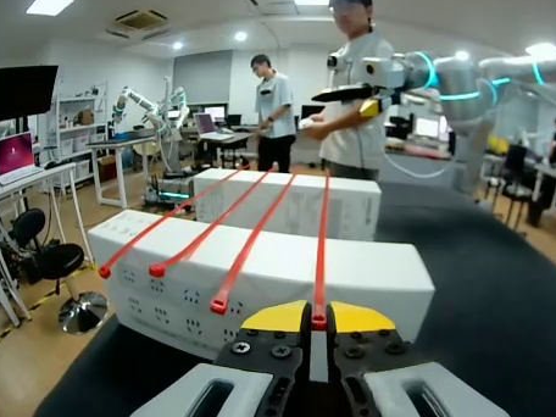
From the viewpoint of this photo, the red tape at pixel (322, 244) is 0.18 m away.
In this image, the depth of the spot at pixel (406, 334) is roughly 0.15 m.
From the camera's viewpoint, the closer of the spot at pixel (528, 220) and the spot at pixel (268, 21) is the spot at pixel (528, 220).
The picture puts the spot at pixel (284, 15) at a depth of 3.14 m.
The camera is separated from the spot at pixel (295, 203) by 0.36 m.
